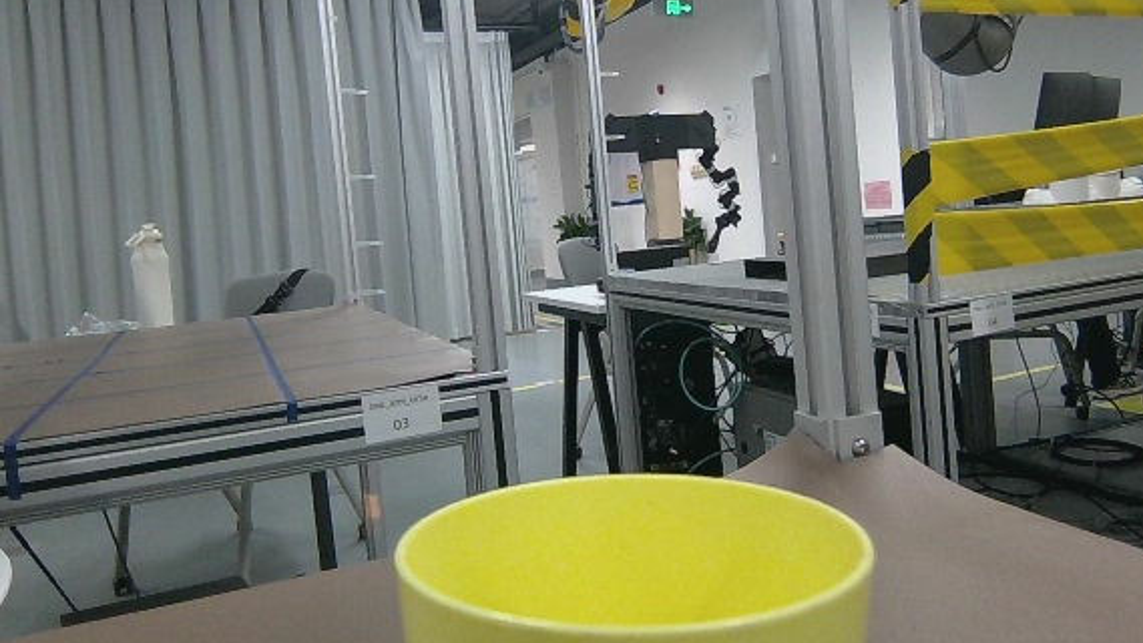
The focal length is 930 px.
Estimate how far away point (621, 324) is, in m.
2.373
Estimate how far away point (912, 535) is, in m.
0.383
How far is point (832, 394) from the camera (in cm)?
48.1
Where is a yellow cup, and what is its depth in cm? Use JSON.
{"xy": [573, 627], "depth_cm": 15.2}
